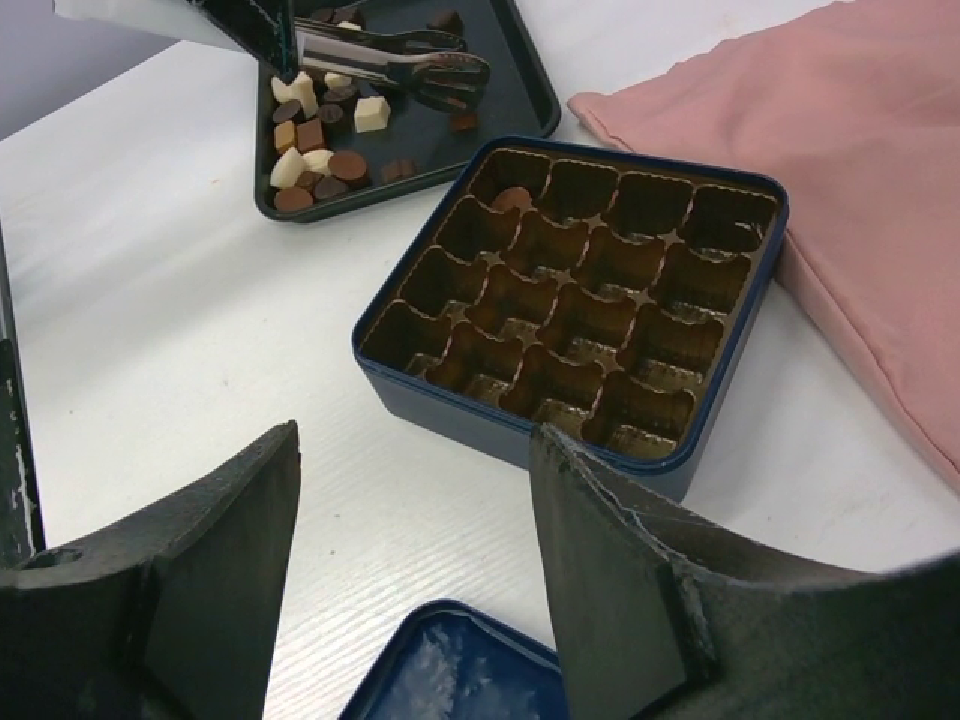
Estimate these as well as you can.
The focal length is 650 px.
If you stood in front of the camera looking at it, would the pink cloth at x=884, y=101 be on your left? yes
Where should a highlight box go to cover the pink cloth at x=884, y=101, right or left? right
